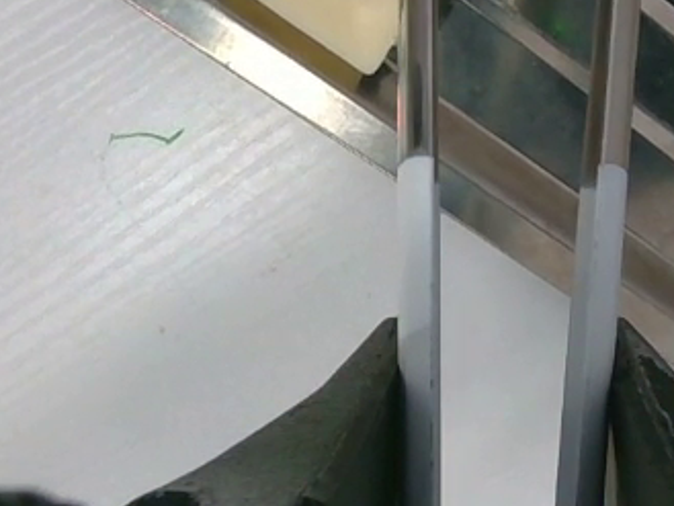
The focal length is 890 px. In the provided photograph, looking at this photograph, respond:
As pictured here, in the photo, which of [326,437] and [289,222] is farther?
[289,222]

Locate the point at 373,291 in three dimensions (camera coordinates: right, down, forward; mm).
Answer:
(10, 10, 226)

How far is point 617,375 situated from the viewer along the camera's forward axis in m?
0.12

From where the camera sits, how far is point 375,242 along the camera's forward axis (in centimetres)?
22.1

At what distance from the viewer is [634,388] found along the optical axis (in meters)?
0.11

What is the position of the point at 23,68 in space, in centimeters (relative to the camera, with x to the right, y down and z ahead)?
(-6.8, -4.1, 21.3)

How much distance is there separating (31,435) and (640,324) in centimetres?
16.1

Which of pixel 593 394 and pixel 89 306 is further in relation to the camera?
pixel 89 306

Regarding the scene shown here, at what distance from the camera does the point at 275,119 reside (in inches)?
8.33

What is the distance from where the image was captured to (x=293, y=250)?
22.4 centimetres

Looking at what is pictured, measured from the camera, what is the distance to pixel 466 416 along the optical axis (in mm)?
238

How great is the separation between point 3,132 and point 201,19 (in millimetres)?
58

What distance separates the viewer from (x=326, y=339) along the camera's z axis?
0.23 m

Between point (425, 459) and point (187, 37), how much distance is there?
0.373ft

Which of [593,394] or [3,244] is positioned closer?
[593,394]

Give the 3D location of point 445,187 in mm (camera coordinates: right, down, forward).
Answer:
(25, -15, 202)

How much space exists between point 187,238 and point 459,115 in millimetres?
73

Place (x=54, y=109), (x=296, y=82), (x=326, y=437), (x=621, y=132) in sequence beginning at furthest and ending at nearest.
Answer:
(x=54, y=109), (x=296, y=82), (x=621, y=132), (x=326, y=437)

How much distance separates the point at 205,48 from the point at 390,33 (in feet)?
0.13

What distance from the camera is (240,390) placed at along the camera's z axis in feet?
0.79

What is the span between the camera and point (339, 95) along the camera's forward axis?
0.20 meters

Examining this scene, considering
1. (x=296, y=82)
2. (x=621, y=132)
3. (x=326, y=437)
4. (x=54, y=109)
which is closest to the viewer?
(x=326, y=437)
